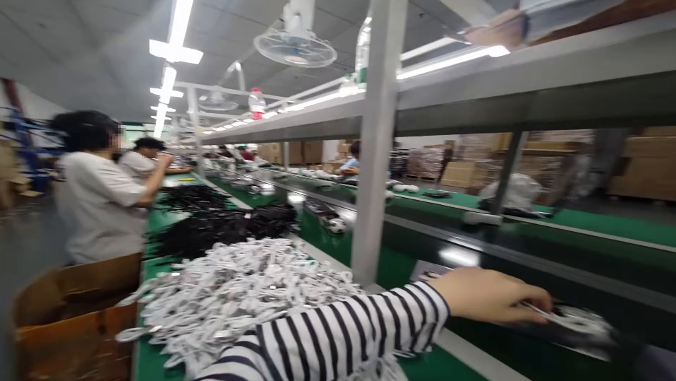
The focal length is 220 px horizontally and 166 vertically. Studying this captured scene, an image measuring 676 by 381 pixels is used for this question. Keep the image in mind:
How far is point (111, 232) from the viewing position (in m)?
0.953

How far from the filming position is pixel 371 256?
44.7 centimetres

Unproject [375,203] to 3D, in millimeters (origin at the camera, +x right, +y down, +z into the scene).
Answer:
(66, 30, 398)

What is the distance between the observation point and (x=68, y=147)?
3.156 feet

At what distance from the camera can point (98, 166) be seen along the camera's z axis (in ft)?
2.810

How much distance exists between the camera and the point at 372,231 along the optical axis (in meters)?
0.422

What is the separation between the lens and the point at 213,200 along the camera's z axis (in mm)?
1174

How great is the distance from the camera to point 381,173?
1.252ft

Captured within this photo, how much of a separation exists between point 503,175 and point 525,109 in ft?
1.077

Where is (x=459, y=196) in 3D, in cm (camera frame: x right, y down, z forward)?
(65.4, 4.3, 123.3)

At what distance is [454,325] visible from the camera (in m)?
0.365

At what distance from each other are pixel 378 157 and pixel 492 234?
1.040 meters

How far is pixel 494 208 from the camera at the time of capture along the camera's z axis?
996mm

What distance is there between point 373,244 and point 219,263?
1.077 feet

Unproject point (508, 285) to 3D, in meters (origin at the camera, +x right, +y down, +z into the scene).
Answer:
(0.196, 0.144, 0.268)
